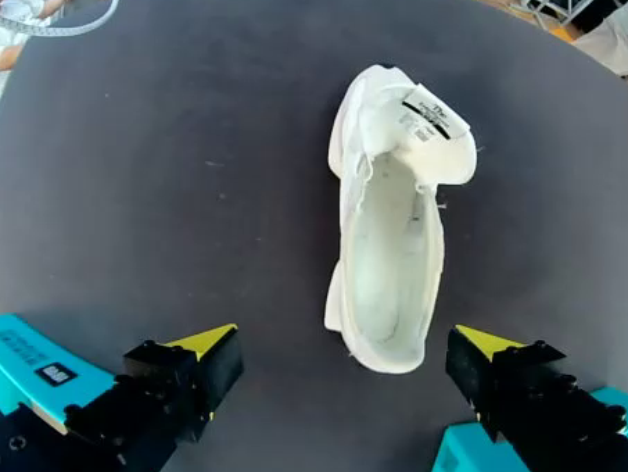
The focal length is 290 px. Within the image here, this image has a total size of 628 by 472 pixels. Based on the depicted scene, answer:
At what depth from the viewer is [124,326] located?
1.017ft

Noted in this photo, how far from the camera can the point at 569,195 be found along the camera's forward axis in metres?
0.293

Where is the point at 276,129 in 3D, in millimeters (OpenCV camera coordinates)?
(-43, -116, 309)

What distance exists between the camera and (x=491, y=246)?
0.296 metres

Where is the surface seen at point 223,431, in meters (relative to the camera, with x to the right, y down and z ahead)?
(-0.121, 0.247, 0.301)

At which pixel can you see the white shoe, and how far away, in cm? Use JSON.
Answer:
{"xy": [384, 256], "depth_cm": 25.0}

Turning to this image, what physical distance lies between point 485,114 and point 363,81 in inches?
6.95

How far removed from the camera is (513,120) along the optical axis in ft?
0.982

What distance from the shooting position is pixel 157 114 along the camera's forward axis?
1.037ft

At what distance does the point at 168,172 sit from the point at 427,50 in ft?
1.182

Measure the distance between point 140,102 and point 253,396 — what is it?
1.303 feet

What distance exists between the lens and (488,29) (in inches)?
11.99

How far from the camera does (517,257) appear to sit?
0.963 ft

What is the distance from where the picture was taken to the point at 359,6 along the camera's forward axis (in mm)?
311

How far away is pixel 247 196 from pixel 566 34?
2.256 m
